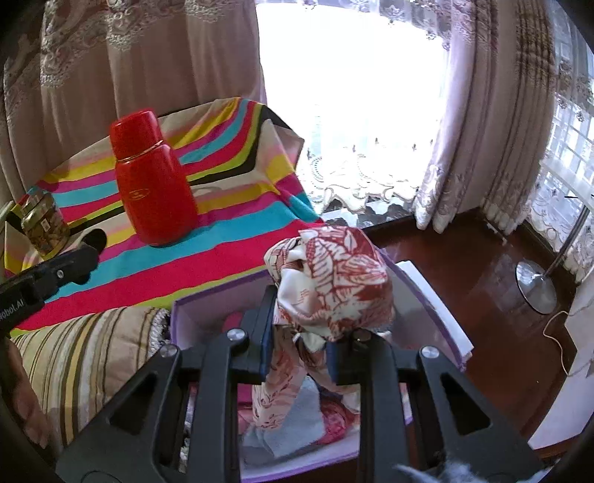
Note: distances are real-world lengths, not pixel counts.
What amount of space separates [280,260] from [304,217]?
0.305 m

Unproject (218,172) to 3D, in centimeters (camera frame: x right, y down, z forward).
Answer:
(-21.3, -15.9, 56.1)

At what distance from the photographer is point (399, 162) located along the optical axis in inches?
41.82

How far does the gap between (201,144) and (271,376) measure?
2.349 feet

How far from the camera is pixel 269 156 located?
0.442m

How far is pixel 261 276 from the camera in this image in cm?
30.7

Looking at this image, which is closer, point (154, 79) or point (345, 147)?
point (154, 79)

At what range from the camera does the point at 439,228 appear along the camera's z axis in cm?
109.5

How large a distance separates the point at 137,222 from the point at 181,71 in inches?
21.14

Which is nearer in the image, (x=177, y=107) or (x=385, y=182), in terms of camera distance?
(x=177, y=107)

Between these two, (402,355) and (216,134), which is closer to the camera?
(402,355)

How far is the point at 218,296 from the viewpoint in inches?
11.51

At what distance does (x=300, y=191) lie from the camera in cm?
44.4

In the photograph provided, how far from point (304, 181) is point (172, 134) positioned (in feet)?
1.887

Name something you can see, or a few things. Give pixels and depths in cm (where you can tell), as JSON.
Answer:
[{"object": "gold jar", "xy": [40, 224]}, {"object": "bunched leaf-print cloth", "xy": [334, 286], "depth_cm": 8.0}, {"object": "striped worktop", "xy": [208, 237], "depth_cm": 37.3}, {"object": "red flask", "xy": [150, 178], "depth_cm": 29.0}, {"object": "purple-rimmed box", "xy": [426, 297], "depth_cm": 26.6}]

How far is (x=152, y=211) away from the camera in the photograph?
12.36 inches

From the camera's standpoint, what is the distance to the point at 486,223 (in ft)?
4.189

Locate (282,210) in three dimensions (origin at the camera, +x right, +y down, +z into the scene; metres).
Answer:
(-0.031, -0.041, 0.409)
